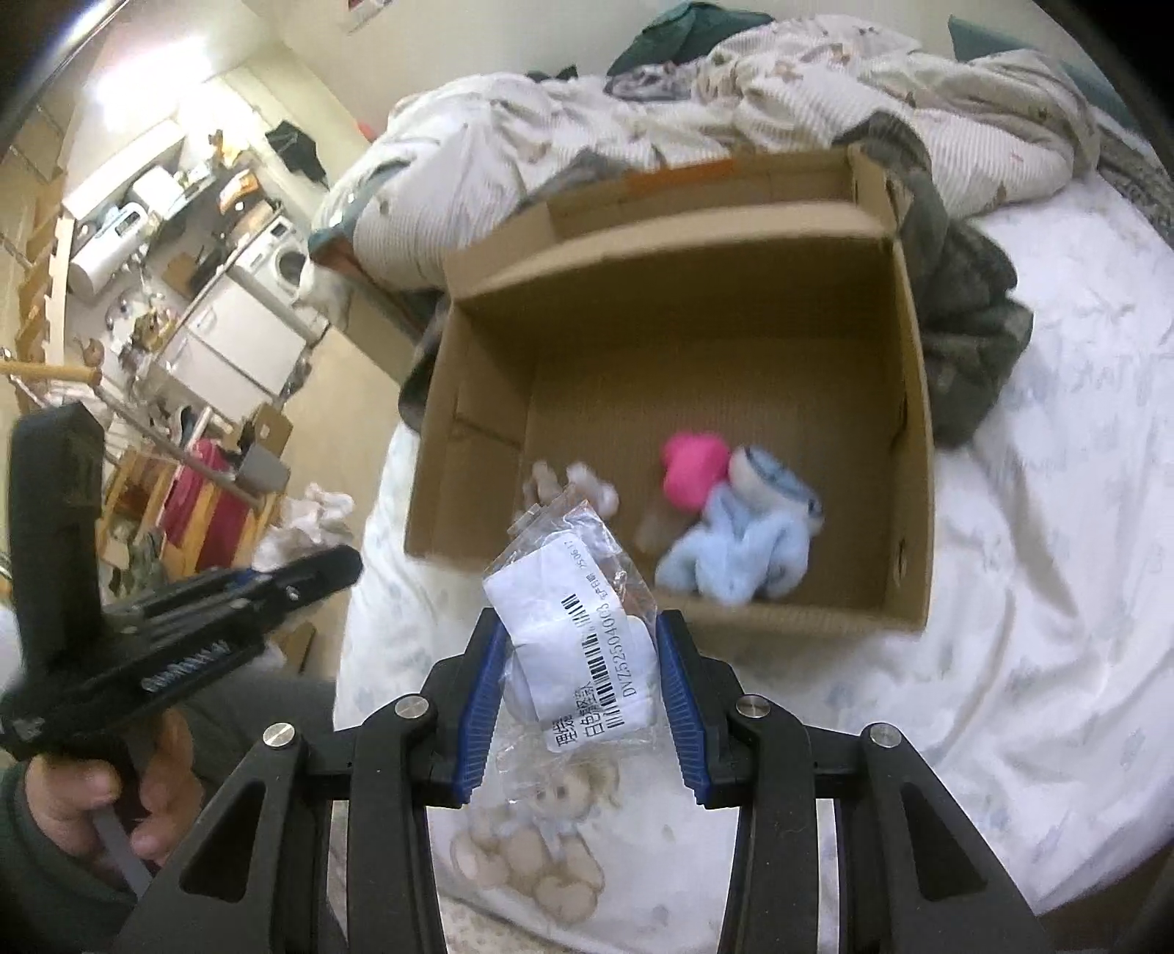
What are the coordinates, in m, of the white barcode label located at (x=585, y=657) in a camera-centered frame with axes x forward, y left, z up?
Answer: (0.115, 0.000, -0.040)
